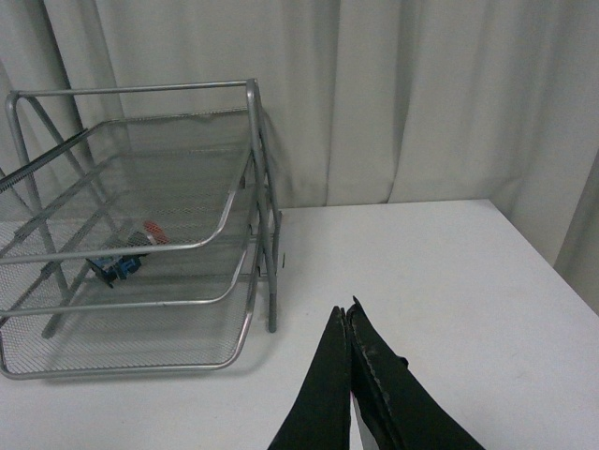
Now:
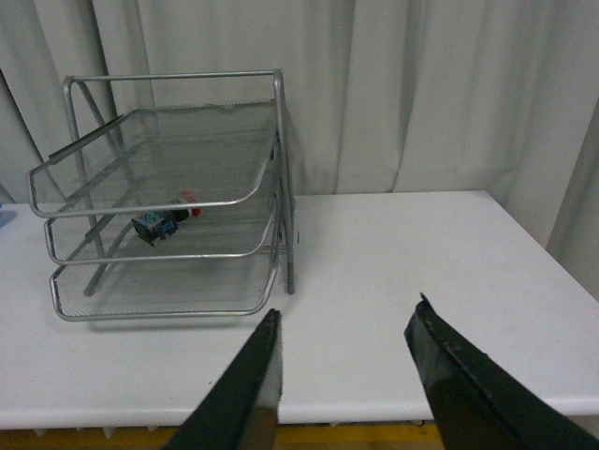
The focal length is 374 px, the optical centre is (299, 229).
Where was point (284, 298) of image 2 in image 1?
[264, 337]
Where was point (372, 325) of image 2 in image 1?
hidden
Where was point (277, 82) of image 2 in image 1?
[250, 93]
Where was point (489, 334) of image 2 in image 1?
[496, 382]
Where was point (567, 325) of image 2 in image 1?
[586, 370]
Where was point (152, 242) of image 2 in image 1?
[110, 283]
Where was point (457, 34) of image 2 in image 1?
[457, 31]
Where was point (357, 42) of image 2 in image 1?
[345, 42]
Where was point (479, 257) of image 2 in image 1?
[483, 282]
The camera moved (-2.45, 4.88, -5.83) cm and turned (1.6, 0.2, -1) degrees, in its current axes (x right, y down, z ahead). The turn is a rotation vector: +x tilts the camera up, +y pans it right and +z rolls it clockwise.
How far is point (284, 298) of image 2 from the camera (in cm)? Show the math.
Same point in image 1: (264, 337)
Lens distortion: small
With the camera's turn undone = (264, 337) rotated by (-1.6, -0.2, 1) degrees = (260, 348)
Shift in y = 348 - 298 = 50 px
Pixels from centre = 348 - 229 = 119 px
Depth = (focal length × move down - pixels from centre × move ahead) / shift = (374 × 4.88 - 119 × (-5.83)) / 50 = (1825.12 - (-693.77)) / 50 = 2518.89 / 50 = 50.4 cm
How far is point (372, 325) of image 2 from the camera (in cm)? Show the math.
Same point in image 1: hidden, so can't triangulate
Estimated depth ≈ 45.7 cm
